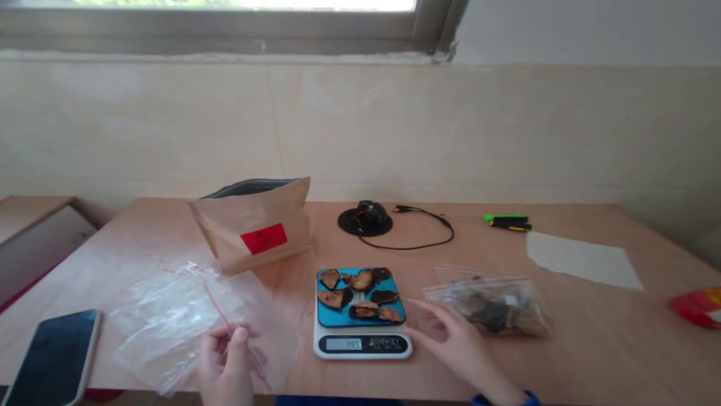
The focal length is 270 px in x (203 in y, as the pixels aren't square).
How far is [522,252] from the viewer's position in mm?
563

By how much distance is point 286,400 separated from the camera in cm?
32.5

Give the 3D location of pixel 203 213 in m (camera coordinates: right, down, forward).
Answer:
(-0.211, 0.019, 0.343)

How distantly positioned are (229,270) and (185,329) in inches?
5.10

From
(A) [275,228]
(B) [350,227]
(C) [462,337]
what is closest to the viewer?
(C) [462,337]

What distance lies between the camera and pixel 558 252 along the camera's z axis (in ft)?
1.890

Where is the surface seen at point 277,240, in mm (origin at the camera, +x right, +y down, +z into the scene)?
(-139, 85, 434)

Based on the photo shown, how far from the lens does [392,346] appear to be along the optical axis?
0.352 m

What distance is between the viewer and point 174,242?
1.688ft

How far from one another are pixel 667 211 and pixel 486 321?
0.692 metres

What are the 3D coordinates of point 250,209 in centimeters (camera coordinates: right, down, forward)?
(-15.2, 1.2, 35.8)

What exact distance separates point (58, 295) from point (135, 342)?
0.218 meters

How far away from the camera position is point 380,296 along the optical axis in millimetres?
401

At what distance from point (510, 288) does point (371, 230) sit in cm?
28.3

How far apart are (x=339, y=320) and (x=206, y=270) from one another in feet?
0.841

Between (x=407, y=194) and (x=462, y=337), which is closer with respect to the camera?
(x=462, y=337)

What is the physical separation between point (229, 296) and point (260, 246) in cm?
11.1

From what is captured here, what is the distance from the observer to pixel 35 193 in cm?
59.1

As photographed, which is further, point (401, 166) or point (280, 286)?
point (401, 166)

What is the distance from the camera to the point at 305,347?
13.39 inches

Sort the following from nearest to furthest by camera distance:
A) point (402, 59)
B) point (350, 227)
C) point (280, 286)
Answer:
point (280, 286) → point (402, 59) → point (350, 227)

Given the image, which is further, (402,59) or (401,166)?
(401,166)

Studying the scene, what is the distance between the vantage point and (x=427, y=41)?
48.5cm
